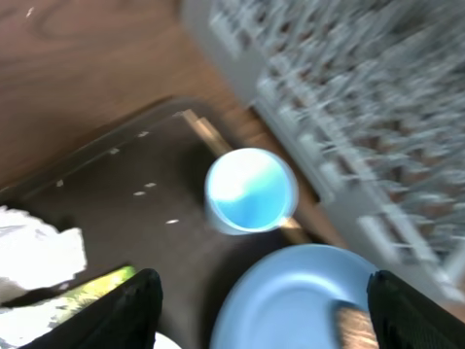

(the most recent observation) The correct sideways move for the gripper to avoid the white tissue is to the right.
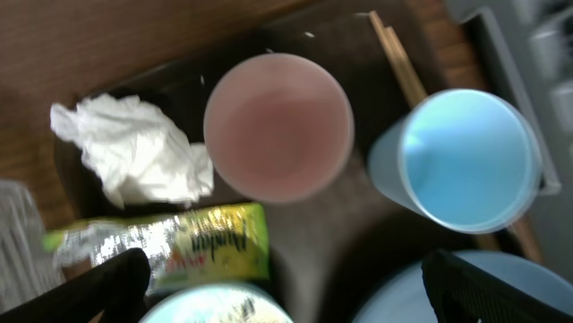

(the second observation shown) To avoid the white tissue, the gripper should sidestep right.
